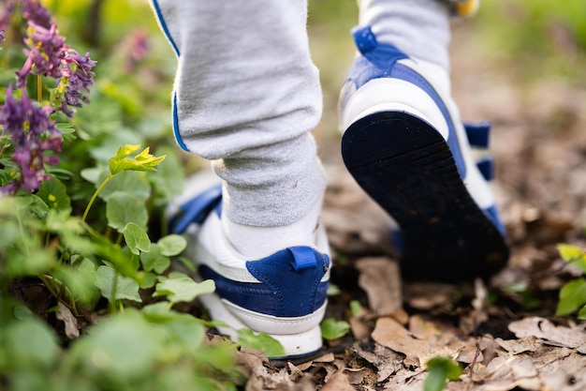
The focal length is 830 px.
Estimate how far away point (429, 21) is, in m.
0.458
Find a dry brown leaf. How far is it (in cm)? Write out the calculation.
Position in the image: (424, 341)
Edge pixels: (373, 331), (481, 354)
Span in the image = √((481 - 373)² + (354 - 331)²) = 110 px
Physical span ≈ 5.9 cm
Distance from the camera = focal length × physical span / span in the image = 830 × 5.9 / 110 = 44.5 cm
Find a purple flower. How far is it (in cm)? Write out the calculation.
Position in the image: (42, 52)
Edge pixels: (21, 87), (51, 24)
Span in the image = √((51 - 21)² + (87 - 24)²) = 70 px
Physical span ≈ 3.2 cm
Distance from the camera = focal length × physical span / span in the image = 830 × 3.2 / 70 = 37.9 cm
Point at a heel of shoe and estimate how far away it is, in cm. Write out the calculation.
Position in the image: (286, 340)
Edge pixels: (199, 301), (321, 344)
Span in the image = √((321 - 199)² + (344 - 301)²) = 129 px
Physical span ≈ 6.6 cm
Distance from the camera = focal length × physical span / span in the image = 830 × 6.6 / 129 = 42.5 cm
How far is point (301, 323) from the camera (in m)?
0.423
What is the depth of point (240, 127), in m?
0.383
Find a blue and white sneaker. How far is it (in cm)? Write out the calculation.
Position in the image: (418, 164)
Edge pixels: (353, 31), (475, 275)
Span in the image = √((475 - 353)² + (275 - 31)²) = 273 px
Physical span ≈ 14.2 cm
Distance from the camera = focal length × physical span / span in the image = 830 × 14.2 / 273 = 43.2 cm
